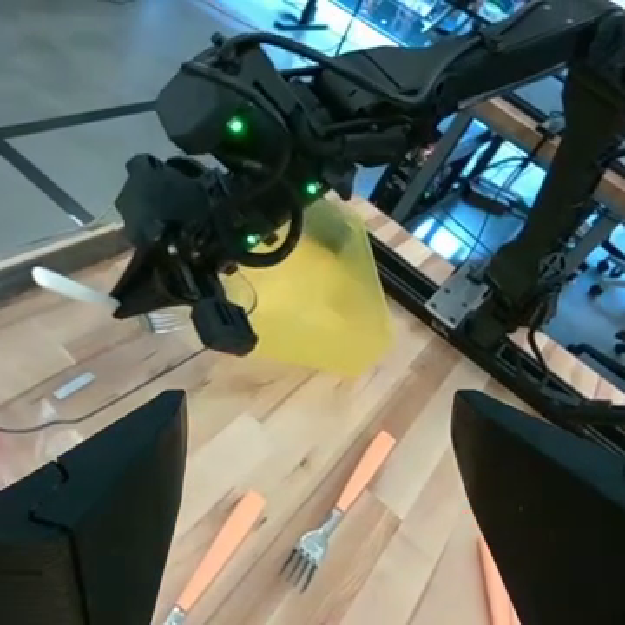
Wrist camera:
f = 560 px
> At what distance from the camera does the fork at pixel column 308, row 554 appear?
17.9 inches
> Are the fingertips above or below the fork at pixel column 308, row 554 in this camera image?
above
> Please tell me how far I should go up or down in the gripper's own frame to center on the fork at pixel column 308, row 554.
down: 11.0 inches
